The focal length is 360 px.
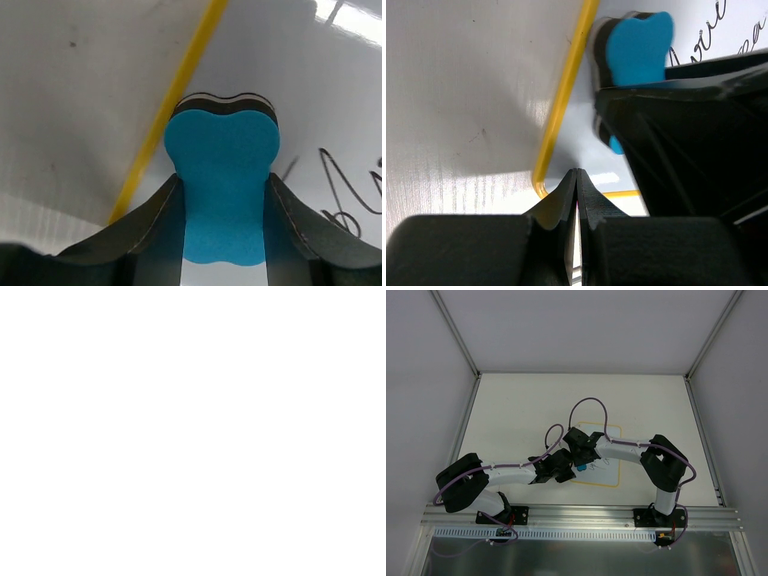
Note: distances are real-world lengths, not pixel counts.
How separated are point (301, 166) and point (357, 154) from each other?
0.024 m

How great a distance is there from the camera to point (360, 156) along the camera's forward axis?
143mm

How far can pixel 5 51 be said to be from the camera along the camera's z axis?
5.70 inches

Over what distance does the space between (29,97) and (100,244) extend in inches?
3.70

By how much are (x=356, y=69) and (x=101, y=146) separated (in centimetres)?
10.8

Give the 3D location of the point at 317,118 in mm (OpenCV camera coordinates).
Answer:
(50, -9, 138)

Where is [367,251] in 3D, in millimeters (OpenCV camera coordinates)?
(36, 22, 70)

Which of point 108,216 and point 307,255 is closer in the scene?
point 307,255

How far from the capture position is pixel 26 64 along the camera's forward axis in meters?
0.146

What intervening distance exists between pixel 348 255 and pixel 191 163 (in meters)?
0.072

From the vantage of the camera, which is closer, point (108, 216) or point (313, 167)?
point (313, 167)

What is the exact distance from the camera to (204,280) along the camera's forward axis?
0.190 metres

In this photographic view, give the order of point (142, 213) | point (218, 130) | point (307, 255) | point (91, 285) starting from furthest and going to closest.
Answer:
1. point (218, 130)
2. point (142, 213)
3. point (307, 255)
4. point (91, 285)

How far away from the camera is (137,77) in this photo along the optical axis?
5.56 inches

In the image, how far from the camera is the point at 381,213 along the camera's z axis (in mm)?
154

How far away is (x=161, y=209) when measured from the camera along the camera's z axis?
0.105 m

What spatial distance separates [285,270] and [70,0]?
115 millimetres

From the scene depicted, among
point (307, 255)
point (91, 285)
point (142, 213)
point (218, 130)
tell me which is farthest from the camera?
point (218, 130)

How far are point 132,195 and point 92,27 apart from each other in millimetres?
75

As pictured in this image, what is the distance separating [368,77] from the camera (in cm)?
12.7

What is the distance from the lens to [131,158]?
0.522 ft

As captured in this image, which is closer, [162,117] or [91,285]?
[91,285]

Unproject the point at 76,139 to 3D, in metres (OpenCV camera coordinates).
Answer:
(-0.048, -0.002, 0.159)
